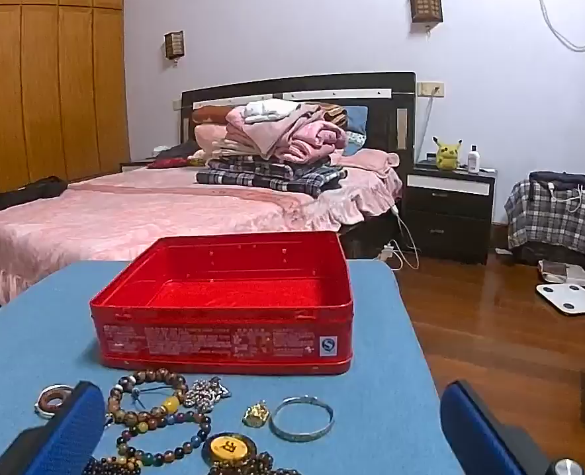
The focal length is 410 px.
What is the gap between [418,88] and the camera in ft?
7.656

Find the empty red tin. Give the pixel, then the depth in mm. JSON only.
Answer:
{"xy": [225, 342], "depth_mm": 347}

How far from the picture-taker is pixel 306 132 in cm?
156.4

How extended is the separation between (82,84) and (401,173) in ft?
9.582

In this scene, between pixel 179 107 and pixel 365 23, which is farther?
pixel 179 107

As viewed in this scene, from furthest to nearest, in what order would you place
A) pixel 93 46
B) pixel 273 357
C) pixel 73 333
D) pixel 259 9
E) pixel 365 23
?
pixel 93 46 → pixel 259 9 → pixel 365 23 → pixel 73 333 → pixel 273 357

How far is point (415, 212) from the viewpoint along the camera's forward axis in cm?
214.9

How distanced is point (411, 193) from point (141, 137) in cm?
272.2

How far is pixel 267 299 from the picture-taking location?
51.3cm

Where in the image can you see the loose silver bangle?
(302,417)

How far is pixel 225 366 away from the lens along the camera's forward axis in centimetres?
35.1

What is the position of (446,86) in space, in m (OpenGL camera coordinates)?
(0.938, 0.935, -2.243)

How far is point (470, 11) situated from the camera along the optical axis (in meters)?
2.026

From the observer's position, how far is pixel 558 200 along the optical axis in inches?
71.54

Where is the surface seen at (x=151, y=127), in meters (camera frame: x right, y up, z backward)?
(-1.314, 1.060, -3.583)

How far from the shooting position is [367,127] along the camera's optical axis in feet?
8.188

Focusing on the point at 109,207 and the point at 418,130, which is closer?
the point at 109,207

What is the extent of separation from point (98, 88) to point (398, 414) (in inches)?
157.02

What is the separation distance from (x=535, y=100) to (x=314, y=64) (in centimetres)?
147.0
